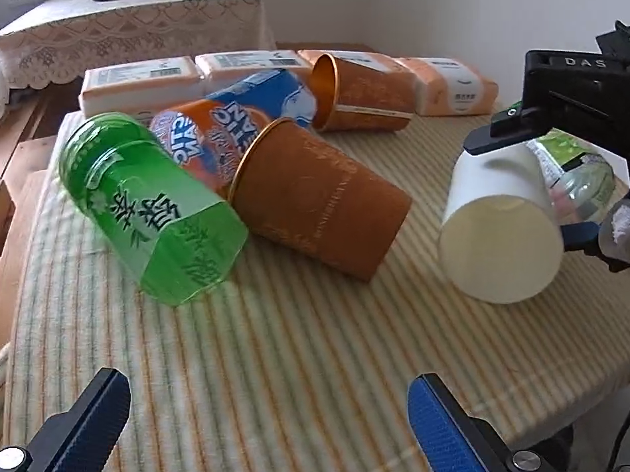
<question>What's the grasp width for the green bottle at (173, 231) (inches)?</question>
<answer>2.1 inches wide.</answer>
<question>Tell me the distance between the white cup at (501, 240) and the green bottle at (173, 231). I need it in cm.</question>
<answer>Looks like 16.9 centimetres.</answer>
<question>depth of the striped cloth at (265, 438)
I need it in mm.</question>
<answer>The striped cloth at (265, 438) sits about 164 millimetres away.</answer>
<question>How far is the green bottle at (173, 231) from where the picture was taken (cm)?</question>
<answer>The camera is 17.7 centimetres from the green bottle at (173, 231).</answer>
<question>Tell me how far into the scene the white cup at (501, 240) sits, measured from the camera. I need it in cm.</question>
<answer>About 19.6 centimetres from the camera.</answer>
